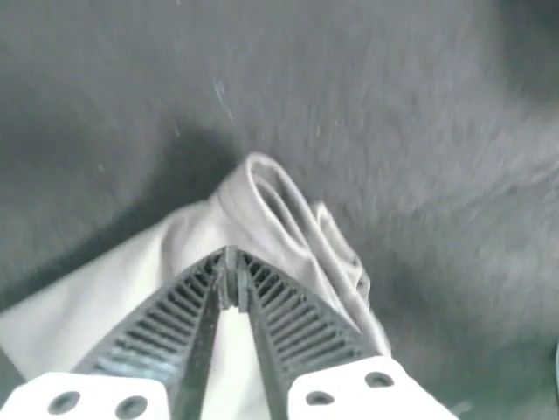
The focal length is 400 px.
Question: dist pixel (137, 388) to pixel (364, 54)? In cm, please. Round it. Say it as you would aloud.
Answer: seventeen centimetres

Question: farther from camera: pixel (450, 135) or pixel (137, 388)?
Answer: pixel (450, 135)

Question: please estimate depth for pixel (271, 49)
In cm, please. Round it. Say it as you would aloud.
Answer: nineteen centimetres

